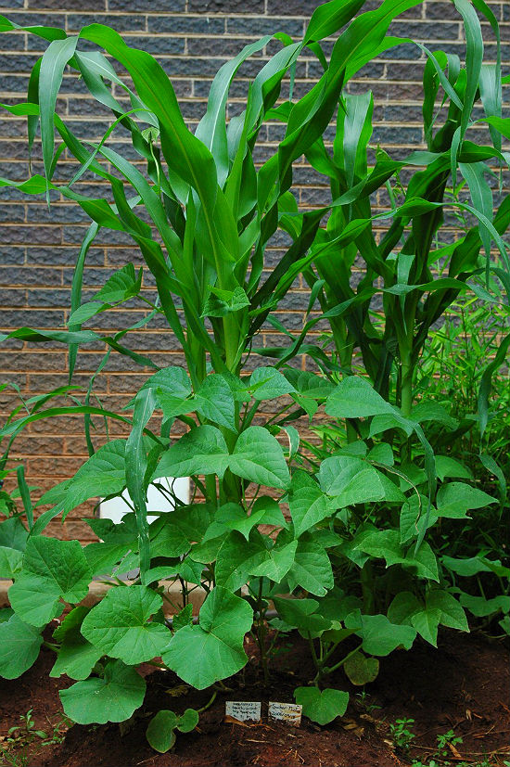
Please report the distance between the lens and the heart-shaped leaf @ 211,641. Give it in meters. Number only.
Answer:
1.78
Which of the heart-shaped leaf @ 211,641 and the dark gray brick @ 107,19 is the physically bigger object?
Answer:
dark gray brick
